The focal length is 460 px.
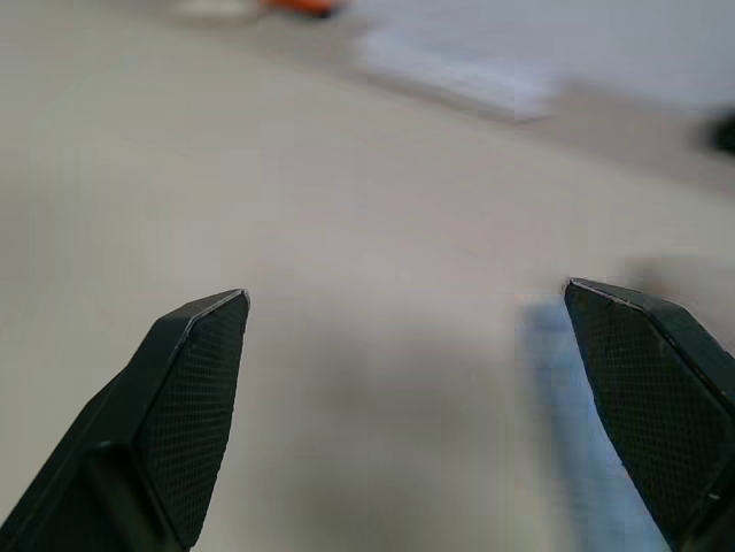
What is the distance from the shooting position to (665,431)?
0.07m

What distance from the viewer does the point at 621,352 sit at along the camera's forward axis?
79 mm

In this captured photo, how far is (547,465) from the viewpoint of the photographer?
0.17 meters

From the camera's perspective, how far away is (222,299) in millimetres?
89

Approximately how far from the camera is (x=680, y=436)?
0.211 feet

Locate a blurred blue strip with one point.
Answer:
(573,391)

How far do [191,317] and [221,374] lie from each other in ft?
0.04

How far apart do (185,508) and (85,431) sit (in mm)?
19

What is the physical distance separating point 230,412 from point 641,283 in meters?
0.25

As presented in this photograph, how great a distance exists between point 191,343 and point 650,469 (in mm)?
75

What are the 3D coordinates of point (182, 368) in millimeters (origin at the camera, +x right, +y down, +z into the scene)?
(-27, 14, 67)

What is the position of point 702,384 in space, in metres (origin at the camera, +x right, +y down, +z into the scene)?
(0.046, 0.015, 0.061)

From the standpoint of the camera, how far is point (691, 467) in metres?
0.06

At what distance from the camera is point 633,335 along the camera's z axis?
0.08 metres

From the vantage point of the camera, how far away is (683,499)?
6.4 cm
